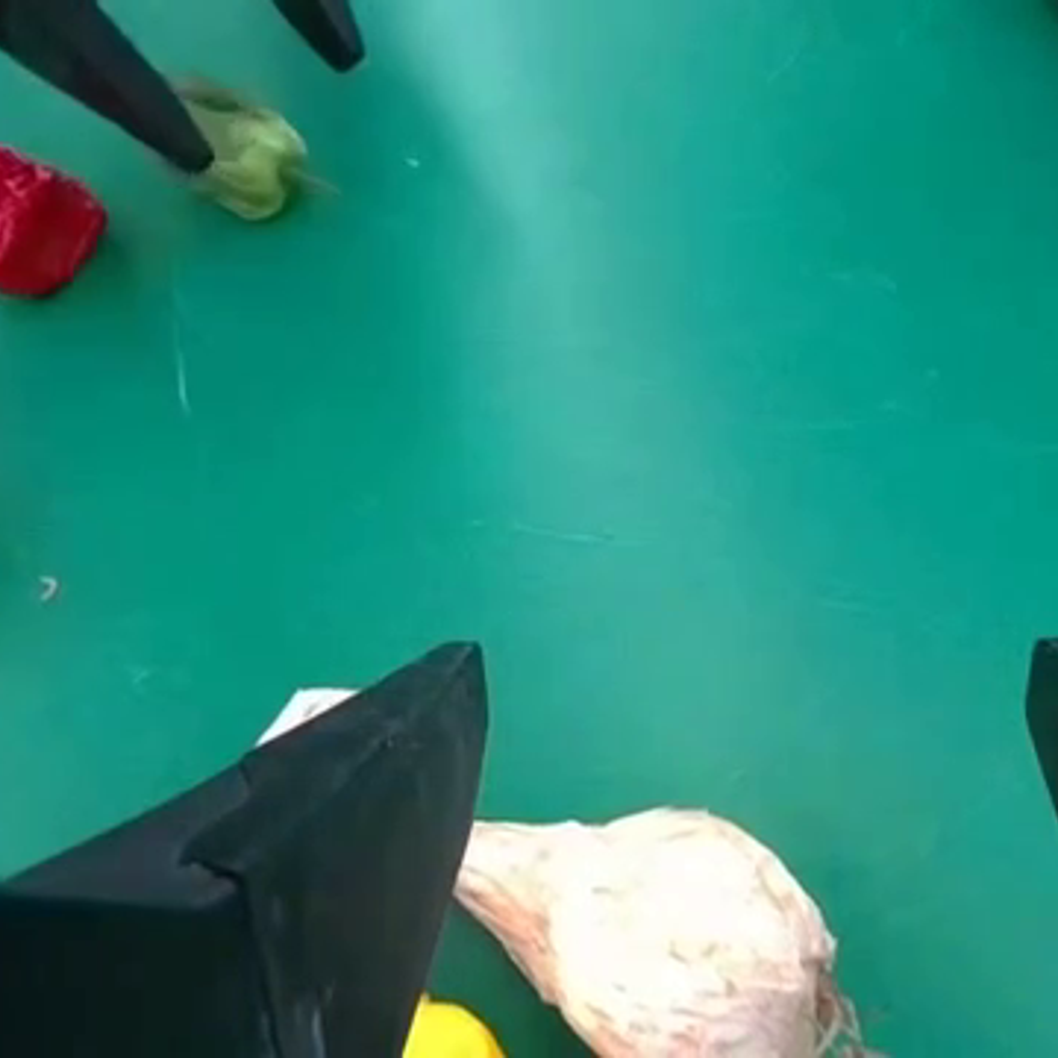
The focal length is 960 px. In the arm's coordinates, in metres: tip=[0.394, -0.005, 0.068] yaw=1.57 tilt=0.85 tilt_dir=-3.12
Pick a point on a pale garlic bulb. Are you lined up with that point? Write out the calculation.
Pale garlic bulb: pixel (662, 918)
Spot straight below the gripper: (723, 831)
Gap right in the picture ≈ -0.011 m
Gap up in the picture ≈ -0.019 m
Picture right, in the arm's axes = (cos(yaw), sin(yaw)) = (cos(1.57), sin(1.57)) = (0.001, 1.000)
Picture up, in the arm's axes = (-sin(yaw), cos(yaw)) = (-1.000, 0.001)
Move = gap right × picture right + gap up × picture up = -0.011 × (0.001, 1.000) + (-0.019) × (-1.000, 0.001) = (0.019, -0.011) m
Target = tip + move = (0.394, -0.005) + (0.019, -0.011) = (0.413, -0.016) m
Length of the move = √(0.019² + (-0.011)²) = 0.022 m
Lined up (within 0.02 m)? 0.022 ≥ 0.02, so no
